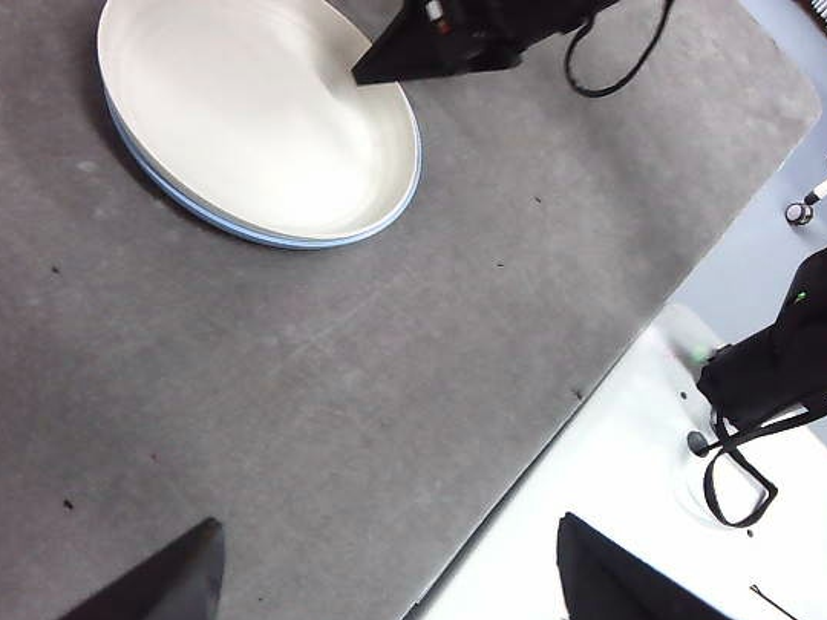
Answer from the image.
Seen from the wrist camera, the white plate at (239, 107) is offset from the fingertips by four inches to the left.
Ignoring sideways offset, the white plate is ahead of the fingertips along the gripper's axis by fifteen inches.
